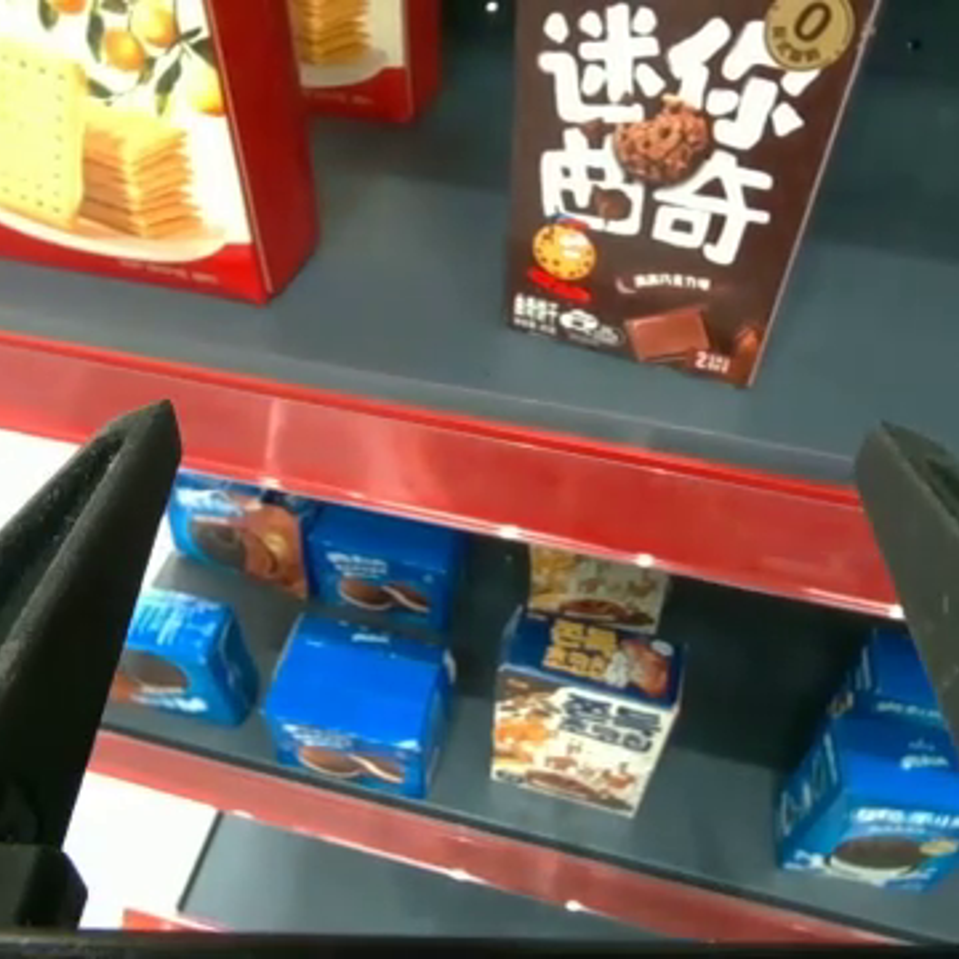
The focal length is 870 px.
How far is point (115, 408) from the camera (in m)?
0.31
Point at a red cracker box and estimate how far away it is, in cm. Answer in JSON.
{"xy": [41, 131], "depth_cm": 28.3}
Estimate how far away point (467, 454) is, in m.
0.28
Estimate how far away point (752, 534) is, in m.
0.28
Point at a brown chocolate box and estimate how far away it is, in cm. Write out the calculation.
Location: (680, 94)
Endpoints: (513, 180), (814, 193)
Span in the image = √((814 - 513)² + (193 - 180)²) = 301 px
Physical span ≈ 8.3 cm
Depth = focal length · physical span / span in the image = 870 · 8.3 / 301 = 24.0 cm
